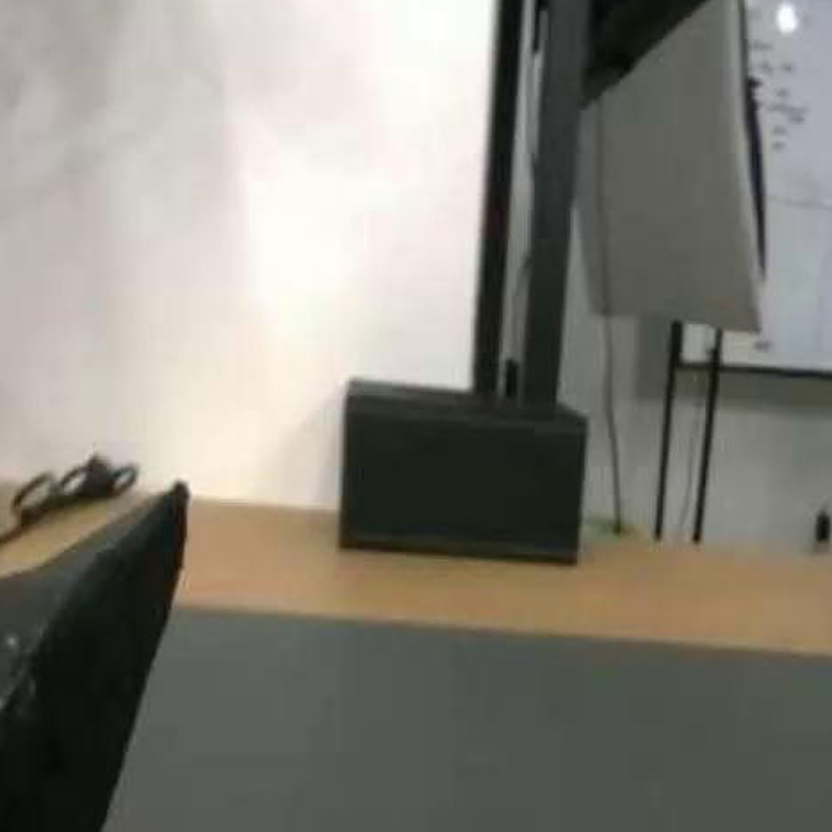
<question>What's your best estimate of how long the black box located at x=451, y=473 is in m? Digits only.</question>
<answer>0.200</answer>
